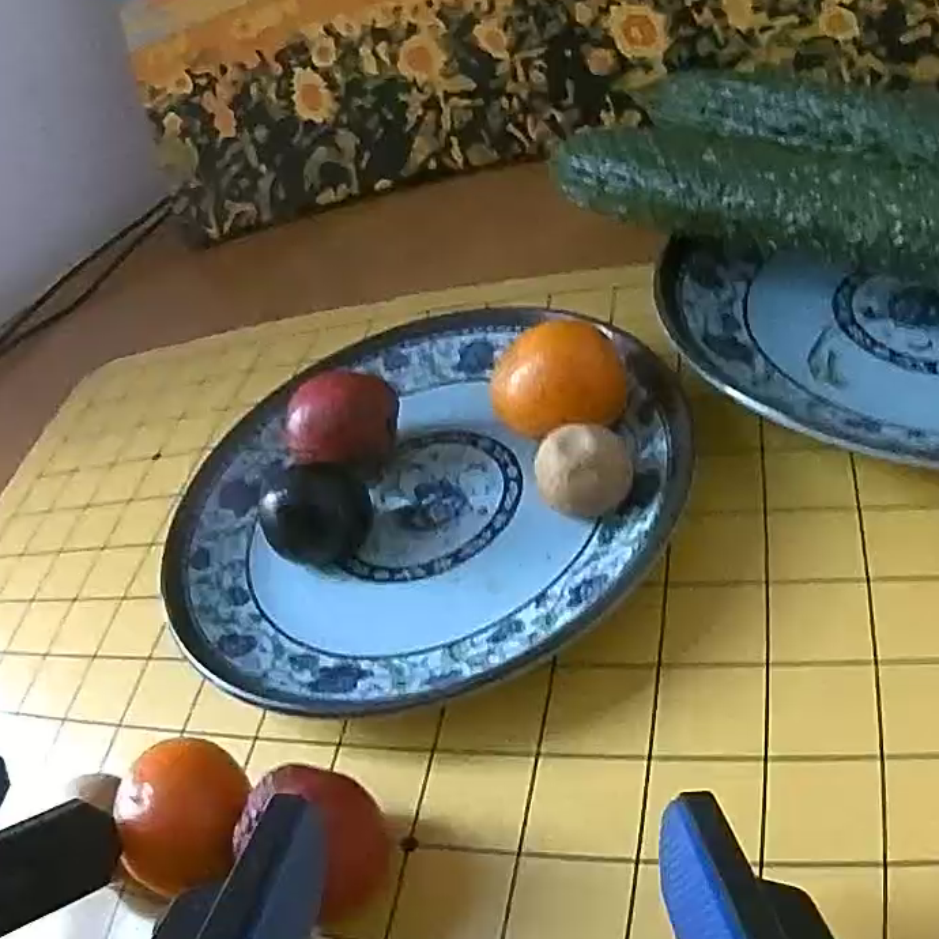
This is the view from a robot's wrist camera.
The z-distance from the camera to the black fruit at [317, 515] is 0.209 m.
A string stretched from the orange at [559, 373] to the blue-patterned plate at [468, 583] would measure 0.058 m.
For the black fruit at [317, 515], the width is 0.030 m.
